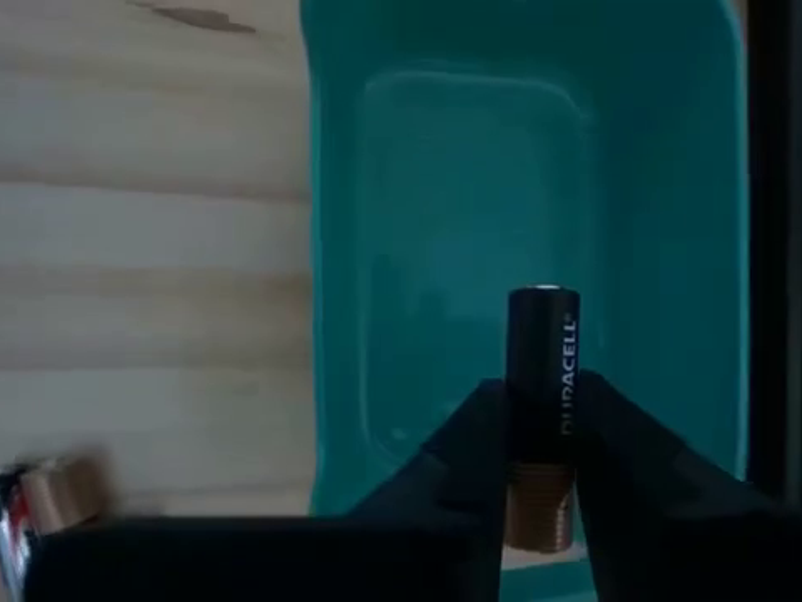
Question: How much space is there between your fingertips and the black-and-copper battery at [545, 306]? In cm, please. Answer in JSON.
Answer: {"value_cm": 2.3}

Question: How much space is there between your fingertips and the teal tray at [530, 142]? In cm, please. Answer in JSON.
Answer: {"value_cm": 10.0}

